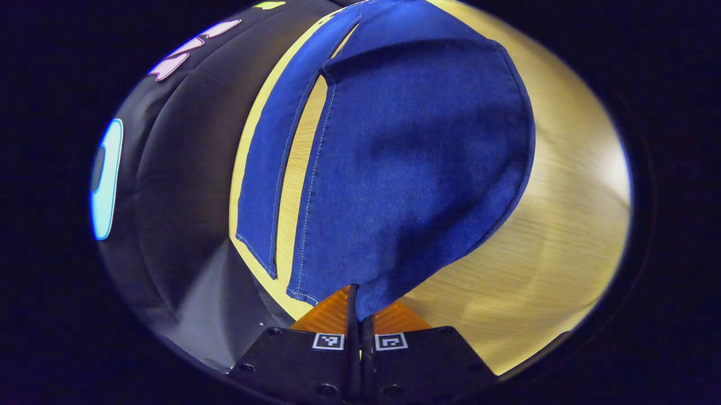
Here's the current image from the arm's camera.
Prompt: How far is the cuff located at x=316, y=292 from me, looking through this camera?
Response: Roughly 177 mm.

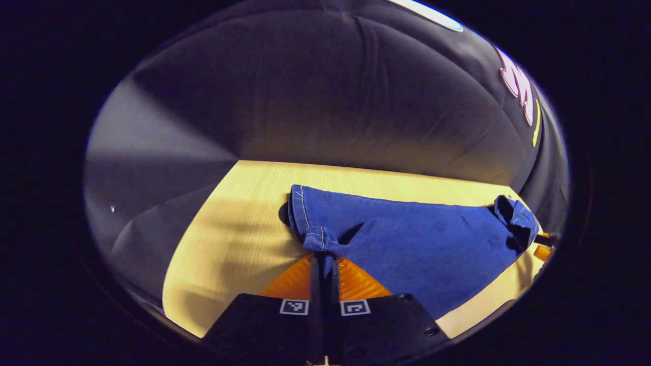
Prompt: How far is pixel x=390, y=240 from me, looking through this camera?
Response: Roughly 177 mm.

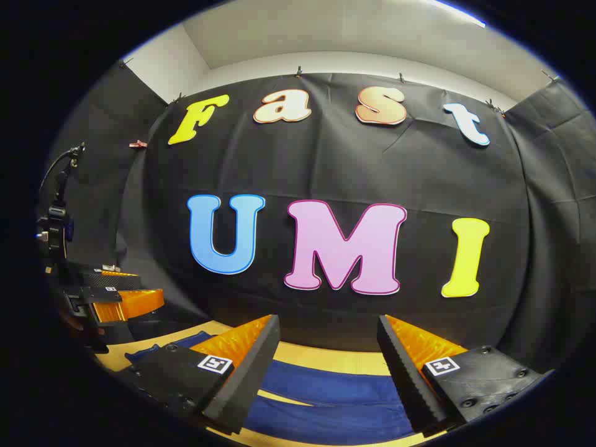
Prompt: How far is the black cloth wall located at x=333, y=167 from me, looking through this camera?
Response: Roughly 587 mm.

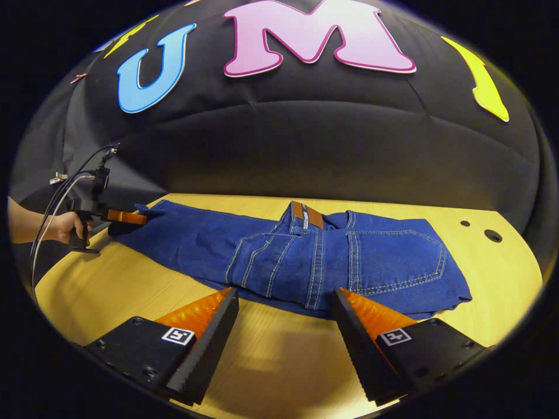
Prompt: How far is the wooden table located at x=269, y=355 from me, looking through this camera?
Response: Roughly 127 mm.

